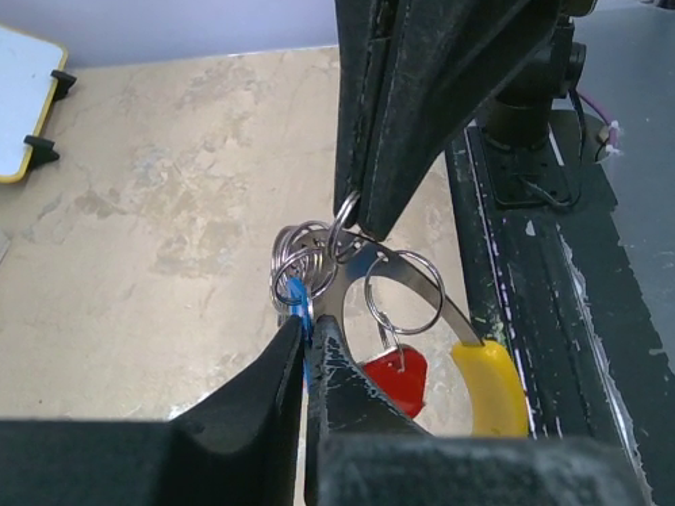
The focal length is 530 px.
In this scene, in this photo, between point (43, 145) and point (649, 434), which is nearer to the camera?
point (649, 434)

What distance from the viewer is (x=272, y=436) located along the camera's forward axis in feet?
0.238

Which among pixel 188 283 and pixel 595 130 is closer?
pixel 188 283

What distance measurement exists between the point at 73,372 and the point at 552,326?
1.336ft

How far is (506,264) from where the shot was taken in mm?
475

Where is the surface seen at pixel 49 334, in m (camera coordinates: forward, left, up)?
(0.482, 0.264, -0.075)

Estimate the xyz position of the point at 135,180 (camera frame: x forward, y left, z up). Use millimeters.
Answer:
(602, 232, 83)

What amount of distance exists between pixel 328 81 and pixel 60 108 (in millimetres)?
369

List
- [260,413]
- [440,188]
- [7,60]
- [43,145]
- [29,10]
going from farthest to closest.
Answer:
[29,10] → [7,60] → [43,145] → [440,188] → [260,413]

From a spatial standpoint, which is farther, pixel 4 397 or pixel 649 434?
pixel 4 397

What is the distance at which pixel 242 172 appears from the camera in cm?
59.1

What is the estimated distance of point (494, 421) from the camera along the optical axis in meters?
0.170

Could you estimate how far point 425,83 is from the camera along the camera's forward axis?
10.9 cm

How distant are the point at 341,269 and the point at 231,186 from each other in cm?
45.5

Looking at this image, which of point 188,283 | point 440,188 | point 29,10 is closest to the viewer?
point 188,283

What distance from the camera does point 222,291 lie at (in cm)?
49.1

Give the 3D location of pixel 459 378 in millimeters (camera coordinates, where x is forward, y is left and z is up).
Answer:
(416, -96, -98)

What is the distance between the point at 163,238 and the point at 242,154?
139 mm

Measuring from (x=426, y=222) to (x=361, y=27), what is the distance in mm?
416

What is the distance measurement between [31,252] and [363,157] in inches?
21.16

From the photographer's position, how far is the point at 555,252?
47.4 centimetres

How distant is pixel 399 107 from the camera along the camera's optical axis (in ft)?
0.371

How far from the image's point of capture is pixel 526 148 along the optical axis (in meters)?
0.543
